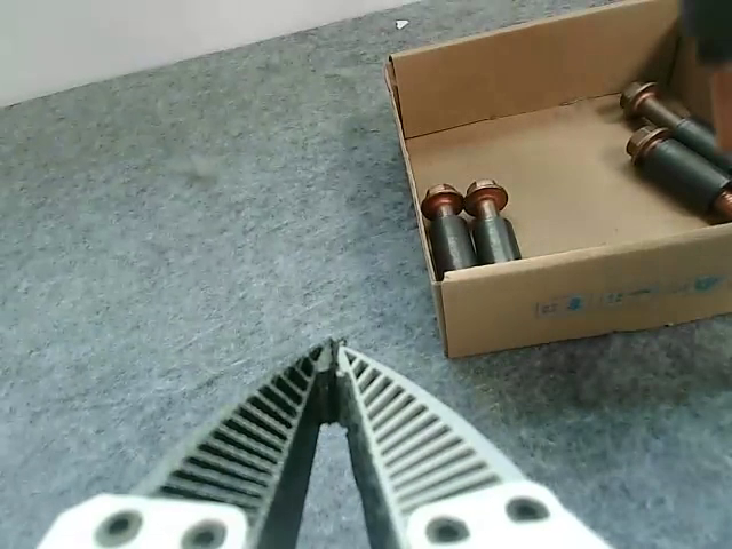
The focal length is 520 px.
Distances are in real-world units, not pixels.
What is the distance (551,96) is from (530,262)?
15.8cm

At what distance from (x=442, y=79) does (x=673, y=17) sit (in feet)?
0.386

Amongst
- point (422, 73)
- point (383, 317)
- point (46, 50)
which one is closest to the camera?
point (383, 317)

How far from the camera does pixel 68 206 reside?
13.25 inches

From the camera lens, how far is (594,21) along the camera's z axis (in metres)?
0.257

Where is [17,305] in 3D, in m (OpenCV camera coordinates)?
(-0.193, 0.017, 0.287)

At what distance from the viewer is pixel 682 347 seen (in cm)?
19.3

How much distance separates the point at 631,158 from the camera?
0.806ft

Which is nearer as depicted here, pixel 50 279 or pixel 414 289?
pixel 414 289

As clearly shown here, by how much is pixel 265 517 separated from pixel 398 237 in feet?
0.623

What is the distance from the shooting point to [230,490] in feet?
0.276

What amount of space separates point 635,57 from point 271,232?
21.4cm

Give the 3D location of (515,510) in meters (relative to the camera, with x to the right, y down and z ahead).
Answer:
(0.022, 0.035, 0.077)

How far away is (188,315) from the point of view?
0.255 metres

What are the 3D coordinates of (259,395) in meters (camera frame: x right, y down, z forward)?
(-0.022, 0.025, 0.107)

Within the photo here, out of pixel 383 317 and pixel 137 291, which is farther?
pixel 137 291

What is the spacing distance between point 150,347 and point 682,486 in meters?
0.223

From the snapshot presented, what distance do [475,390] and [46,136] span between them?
0.385 m

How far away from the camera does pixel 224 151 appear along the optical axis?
1.105ft

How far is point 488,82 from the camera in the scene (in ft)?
0.907

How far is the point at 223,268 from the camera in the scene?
0.886 ft

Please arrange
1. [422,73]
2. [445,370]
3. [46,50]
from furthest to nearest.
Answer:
[46,50] → [422,73] → [445,370]

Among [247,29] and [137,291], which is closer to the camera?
[137,291]
